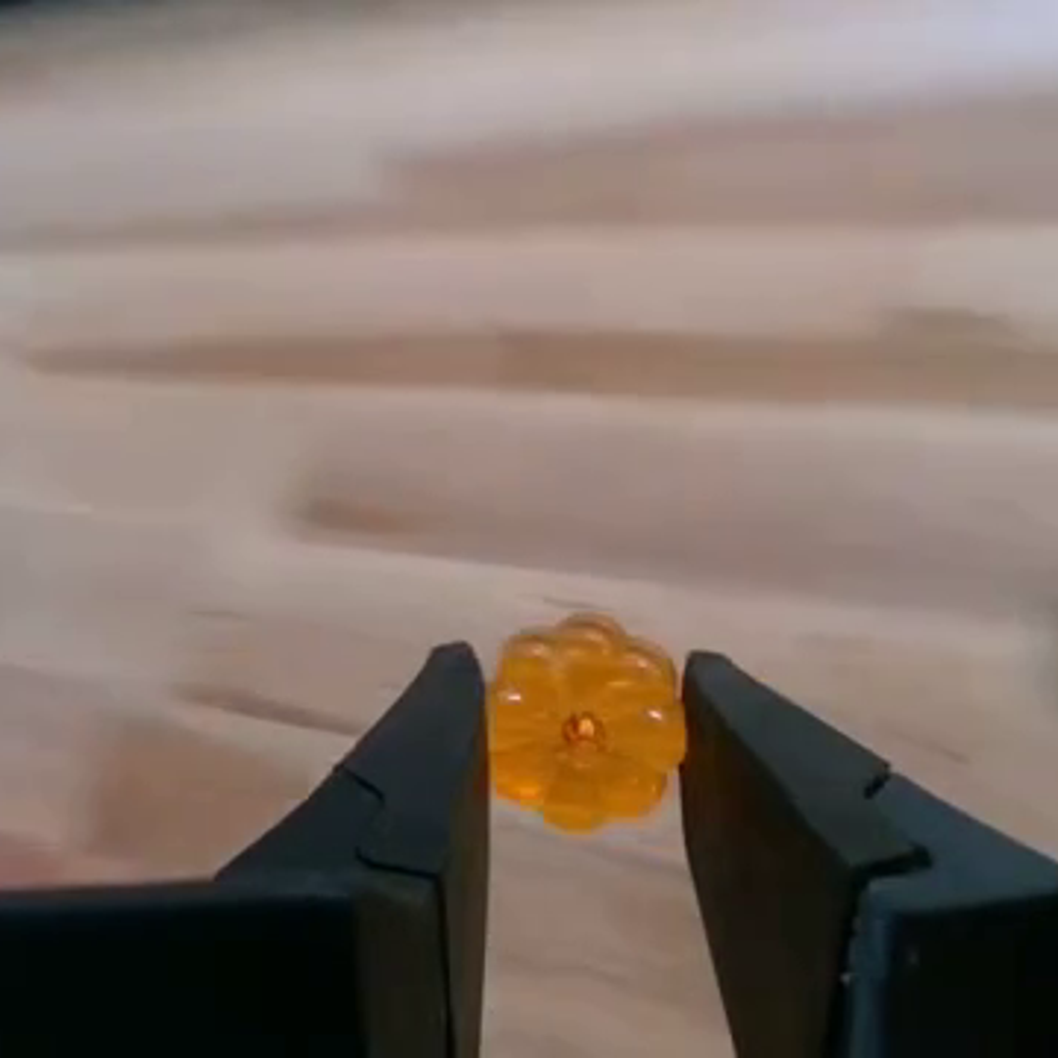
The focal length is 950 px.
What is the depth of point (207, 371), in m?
0.28
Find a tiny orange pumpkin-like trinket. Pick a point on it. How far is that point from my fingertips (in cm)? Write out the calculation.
Where the fingertips would meet: at (607, 689), depth: about 10.9 cm
Tiny orange pumpkin-like trinket: at (586, 718), depth: about 9.8 cm
Ahead = object depth - fingertip depth = 9.8 - 10.9 = -1.1 cm
Right of the fingertips: about -0.3 cm
Down from the fingertips: about 0.1 cm
Distance = sqrt(ahead^2 + right^2 + down^2) = sqrt((-1.1)^2 + (-0.3)^2 + 0.1^2) = 1.1 cm
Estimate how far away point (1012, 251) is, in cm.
20.0
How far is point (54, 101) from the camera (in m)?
0.34
